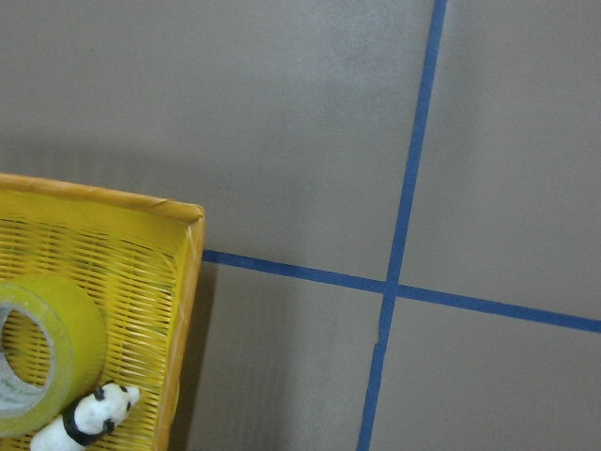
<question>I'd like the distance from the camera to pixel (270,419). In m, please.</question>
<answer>0.358 metres, roughly.</answer>
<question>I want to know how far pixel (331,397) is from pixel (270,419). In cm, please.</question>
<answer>I'd say 5.4 centimetres.</answer>
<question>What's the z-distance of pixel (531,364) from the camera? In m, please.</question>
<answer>I'd estimate 0.348 metres.</answer>
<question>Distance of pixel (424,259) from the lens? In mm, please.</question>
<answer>The depth is 355 millimetres.</answer>
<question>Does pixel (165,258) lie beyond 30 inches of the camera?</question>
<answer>Nope.</answer>
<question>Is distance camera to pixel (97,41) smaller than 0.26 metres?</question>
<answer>Nope.</answer>
